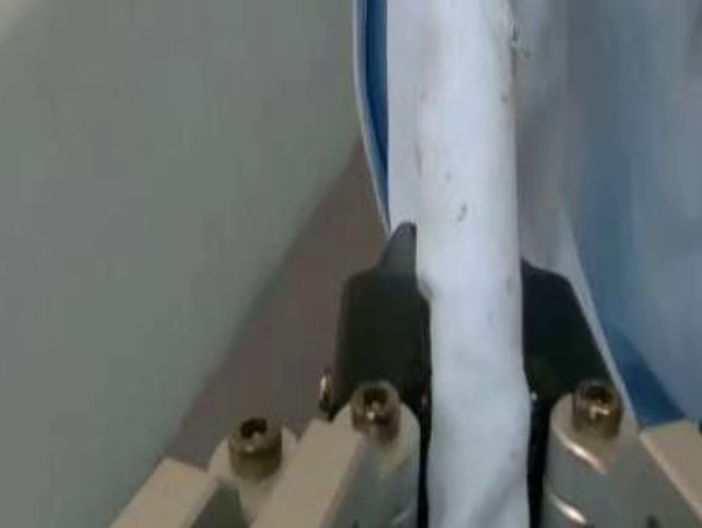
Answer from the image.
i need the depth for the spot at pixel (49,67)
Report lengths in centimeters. Roughly 59.9 centimeters.
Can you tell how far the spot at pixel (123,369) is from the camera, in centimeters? Roughly 68.1 centimeters.
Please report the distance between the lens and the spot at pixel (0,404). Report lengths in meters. Roughly 0.606 meters.
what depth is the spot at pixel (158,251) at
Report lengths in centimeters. Roughly 69.5 centimeters.
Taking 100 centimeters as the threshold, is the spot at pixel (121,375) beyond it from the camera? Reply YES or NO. NO.
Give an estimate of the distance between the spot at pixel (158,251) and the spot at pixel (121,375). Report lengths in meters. Roughly 0.111 meters.
